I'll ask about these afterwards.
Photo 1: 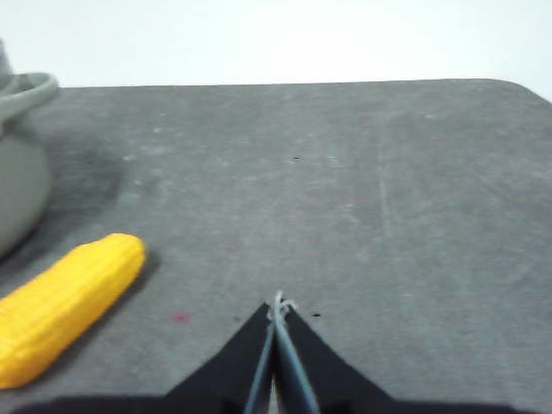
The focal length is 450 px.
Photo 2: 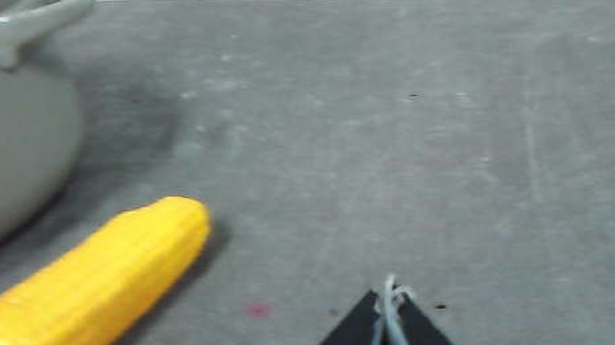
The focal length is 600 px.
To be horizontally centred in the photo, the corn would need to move right.
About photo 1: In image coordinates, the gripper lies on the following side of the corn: right.
